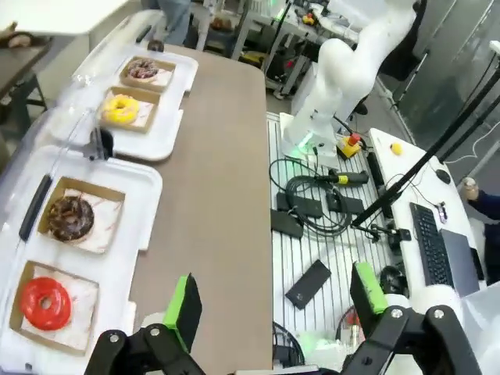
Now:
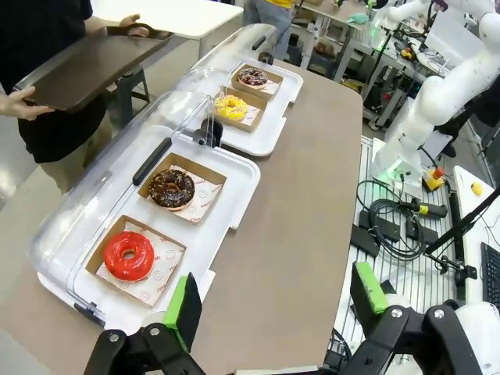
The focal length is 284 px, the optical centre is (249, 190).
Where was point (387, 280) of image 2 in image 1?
[319, 260]
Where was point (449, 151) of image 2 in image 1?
[360, 109]
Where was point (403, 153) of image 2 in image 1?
[314, 126]
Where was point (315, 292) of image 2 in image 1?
[244, 298]
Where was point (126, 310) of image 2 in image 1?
[60, 363]
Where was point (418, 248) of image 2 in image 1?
[344, 221]
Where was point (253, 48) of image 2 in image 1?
[137, 40]
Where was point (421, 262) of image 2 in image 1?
[350, 234]
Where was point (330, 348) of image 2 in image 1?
[276, 343]
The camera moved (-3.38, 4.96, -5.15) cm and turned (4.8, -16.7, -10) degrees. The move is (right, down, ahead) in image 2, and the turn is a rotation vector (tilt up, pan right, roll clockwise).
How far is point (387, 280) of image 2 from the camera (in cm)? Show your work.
Same point in image 1: (319, 260)
Lens distortion: too large to triangulate
Depth: about 70.9 cm
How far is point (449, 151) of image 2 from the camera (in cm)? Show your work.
Same point in image 1: (360, 109)
Lens distortion: too large to triangulate
Depth: about 235.8 cm
